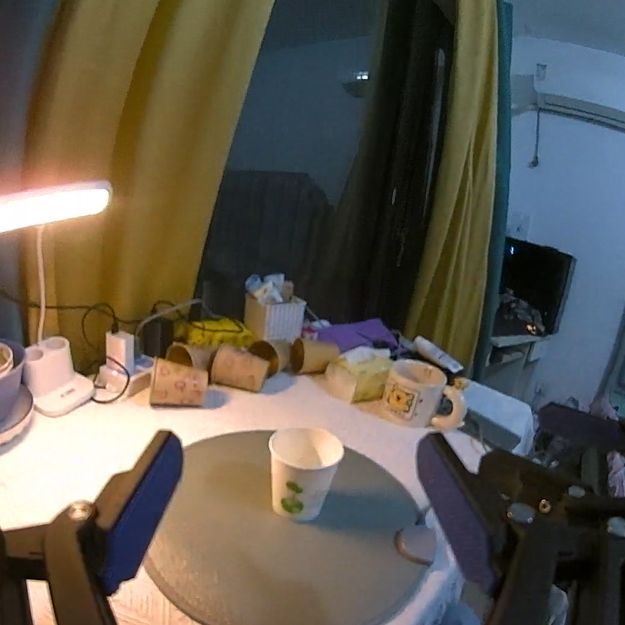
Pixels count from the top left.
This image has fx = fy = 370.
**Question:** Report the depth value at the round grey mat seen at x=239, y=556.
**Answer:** approximately 293 millimetres

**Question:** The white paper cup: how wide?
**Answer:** approximately 61 millimetres

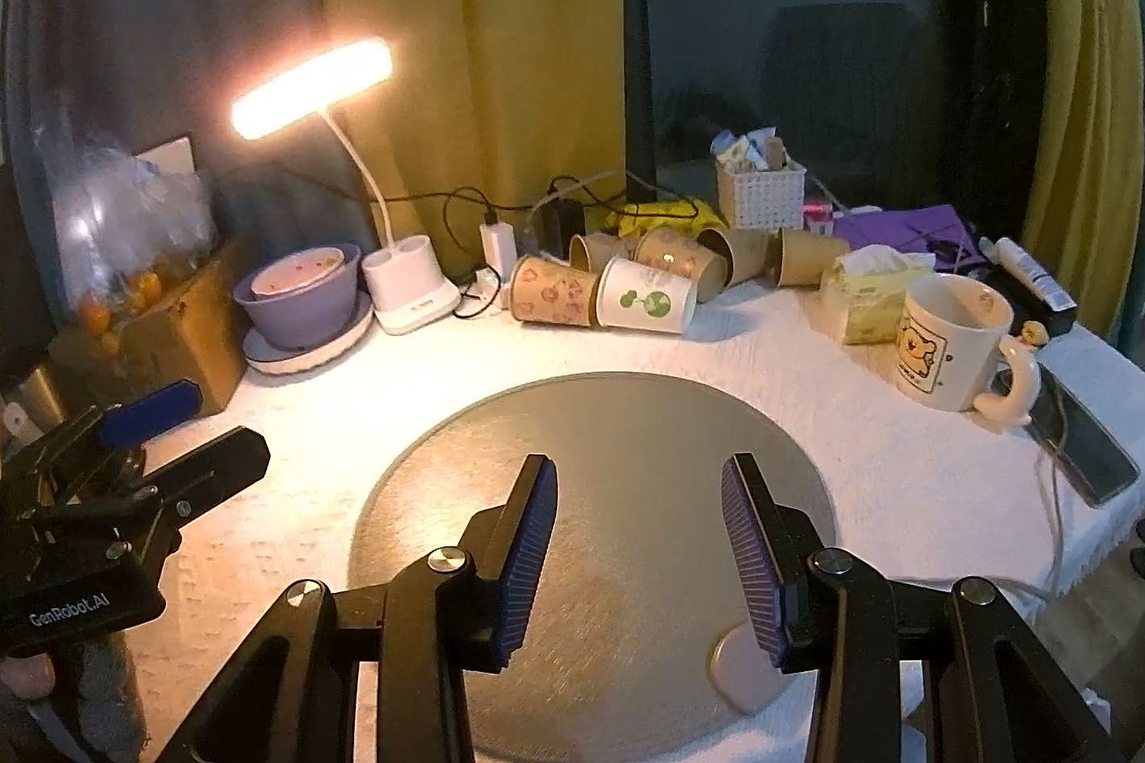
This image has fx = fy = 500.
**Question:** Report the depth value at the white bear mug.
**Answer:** approximately 321 millimetres

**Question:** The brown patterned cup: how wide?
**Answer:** approximately 86 millimetres

